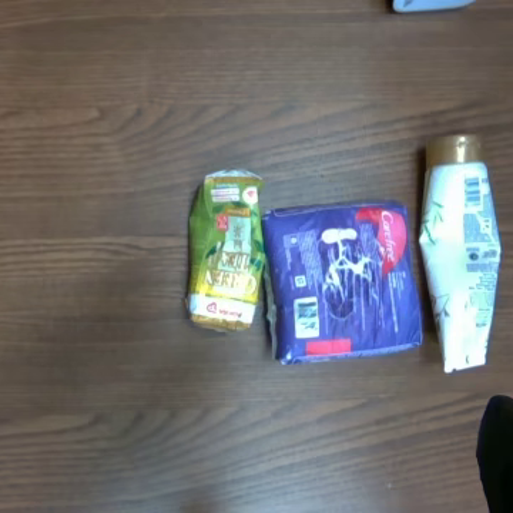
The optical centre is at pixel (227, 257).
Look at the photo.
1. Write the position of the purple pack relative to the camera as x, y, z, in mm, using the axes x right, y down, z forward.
[98, 18, 377]
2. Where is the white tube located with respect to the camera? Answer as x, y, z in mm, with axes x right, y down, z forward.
[208, -1, 412]
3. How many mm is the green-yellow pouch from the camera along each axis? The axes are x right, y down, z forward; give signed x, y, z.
[-1, -7, 400]
